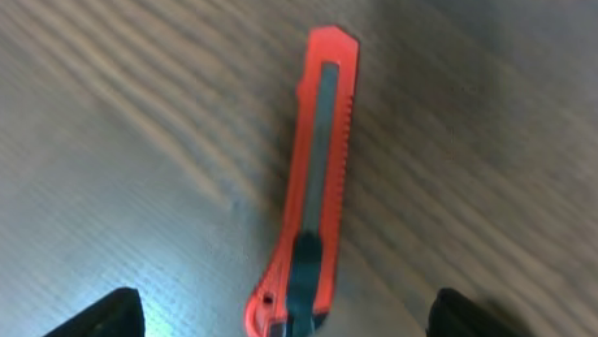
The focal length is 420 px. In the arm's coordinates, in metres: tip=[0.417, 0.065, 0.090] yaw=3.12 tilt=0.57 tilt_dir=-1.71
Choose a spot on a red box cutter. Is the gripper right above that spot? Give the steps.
Red box cutter: pixel (289, 303)
Where the gripper would land: (263, 260)
Error right in the picture ≈ 0.010 m
Error up in the picture ≈ -0.017 m
Picture right, in the arm's axes = (cos(yaw), sin(yaw)) = (cos(3.12), sin(3.12)) = (-1.000, 0.022)
Picture up, in the arm's axes = (-sin(yaw), cos(yaw)) = (-0.022, -1.000)
Move = error right * picture right + error up * picture up = 0.010 * (-1.000, 0.022) + (-0.017) * (-0.022, -1.000) = (-0.010, 0.017) m
New position = tip + move = (0.417, 0.065) + (-0.010, 0.017) = (0.407, 0.082) m
Length of the move = sqrt((-0.010)^2 + 0.017^2) = 0.01972 m
Lined up (within 0.02 m)? 0.01972 < 0.02, so yes
